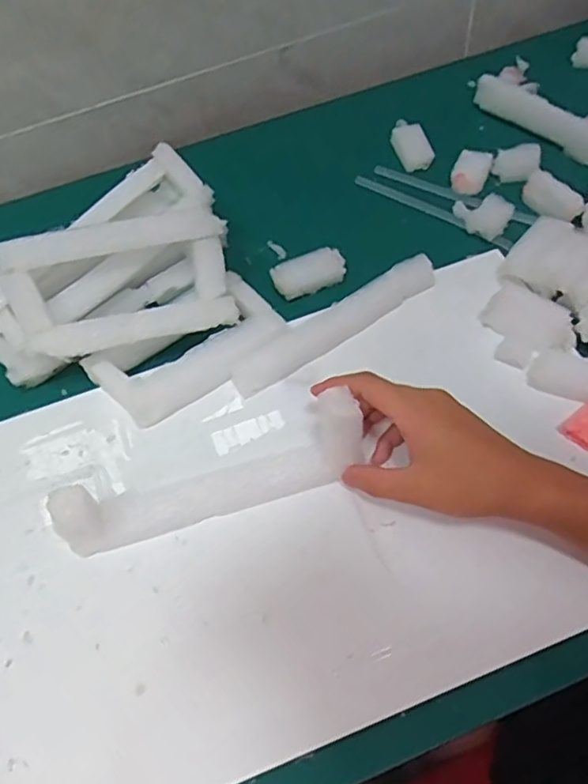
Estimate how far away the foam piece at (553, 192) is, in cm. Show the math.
Edges: (528, 178), (581, 214)
Real size ~ 5.8 cm
Apparent size = sqrt((581 - 528)**2 + (214 - 178)**2) = 64 px
Focal length ~ 620 px
Depth = focal length * real size / apparent size = 620 * 5.8 / 64 = 56.2 cm
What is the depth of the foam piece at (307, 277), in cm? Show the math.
Edges: (274, 286), (345, 261)
Real size ~ 6.6 cm
Apparent size = sqrt((345 - 274)**2 + (286 - 261)**2) = 75 px
Depth = focal length * real size / apparent size = 620 * 6.6 / 75 = 54.6 cm
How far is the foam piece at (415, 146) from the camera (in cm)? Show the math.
Edges: (398, 120), (424, 170)
Real size ~ 5.7 cm
Apparent size = sqrt((424 - 398)**2 + (170 - 120)**2) = 56 px
Depth = focal length * real size / apparent size = 620 * 5.7 / 56 = 63.1 cm
